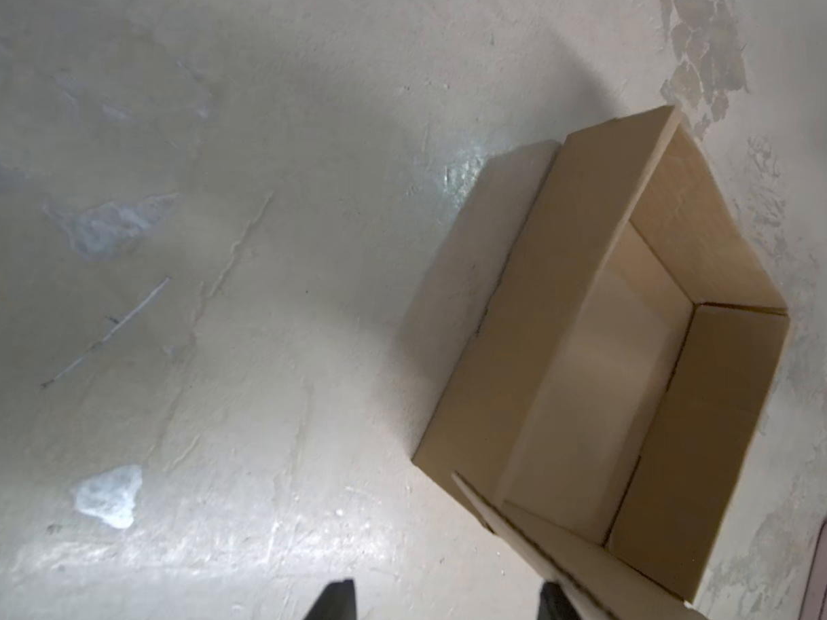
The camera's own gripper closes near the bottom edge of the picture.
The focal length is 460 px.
Q1. Determine whether the plain brown cardboard box at 588,436 is positioned to the right of the gripper in the frame.
A1. yes

Q2. How much reach is still needed along the approach axis to get level with the plain brown cardboard box at 588,436? (in millimeters)
A2. around 133 mm

